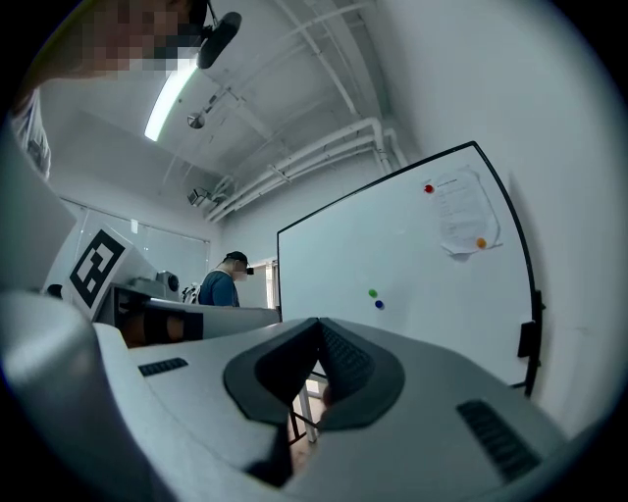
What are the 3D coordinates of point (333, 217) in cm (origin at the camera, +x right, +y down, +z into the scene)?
(8.0, -15.4, 73.6)

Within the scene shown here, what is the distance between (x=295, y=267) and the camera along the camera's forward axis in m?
0.863

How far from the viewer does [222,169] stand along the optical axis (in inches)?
97.28

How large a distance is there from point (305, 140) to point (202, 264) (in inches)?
116.27

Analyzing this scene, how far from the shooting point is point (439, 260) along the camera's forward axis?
408 millimetres

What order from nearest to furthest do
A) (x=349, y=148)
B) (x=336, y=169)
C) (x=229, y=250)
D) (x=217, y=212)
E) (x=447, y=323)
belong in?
(x=447, y=323) → (x=349, y=148) → (x=336, y=169) → (x=217, y=212) → (x=229, y=250)

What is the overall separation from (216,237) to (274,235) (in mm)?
1729

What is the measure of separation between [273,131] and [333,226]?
222.7cm

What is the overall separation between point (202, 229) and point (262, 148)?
203.9 centimetres

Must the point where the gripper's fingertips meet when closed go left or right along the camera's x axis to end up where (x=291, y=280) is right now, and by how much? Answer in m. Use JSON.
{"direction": "left", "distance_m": 0.144}

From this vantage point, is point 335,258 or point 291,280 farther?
point 291,280

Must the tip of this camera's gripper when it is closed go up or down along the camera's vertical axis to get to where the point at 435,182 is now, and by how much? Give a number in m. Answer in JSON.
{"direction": "up", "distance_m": 0.292}

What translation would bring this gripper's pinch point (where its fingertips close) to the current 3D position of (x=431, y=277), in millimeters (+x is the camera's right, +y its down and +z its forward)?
(385, 48, 311)

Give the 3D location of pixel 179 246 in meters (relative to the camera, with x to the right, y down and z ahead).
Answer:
(-2.595, -0.020, 2.197)

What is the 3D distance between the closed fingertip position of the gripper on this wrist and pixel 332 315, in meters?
0.604

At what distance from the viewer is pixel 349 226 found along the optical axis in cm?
66.3

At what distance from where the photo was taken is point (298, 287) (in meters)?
0.817

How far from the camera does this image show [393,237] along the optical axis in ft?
1.724

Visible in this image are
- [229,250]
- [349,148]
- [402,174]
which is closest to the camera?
[402,174]

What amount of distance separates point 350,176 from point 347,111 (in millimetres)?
1046

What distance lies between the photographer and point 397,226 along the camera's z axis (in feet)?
1.708

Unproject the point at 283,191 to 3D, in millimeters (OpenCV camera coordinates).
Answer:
(-536, -881, 2219)

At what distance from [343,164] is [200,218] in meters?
2.986

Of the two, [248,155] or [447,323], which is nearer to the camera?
[447,323]

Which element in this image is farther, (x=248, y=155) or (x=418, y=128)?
(x=248, y=155)

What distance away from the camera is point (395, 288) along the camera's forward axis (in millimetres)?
490

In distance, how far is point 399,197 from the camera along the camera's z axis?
20.70 inches
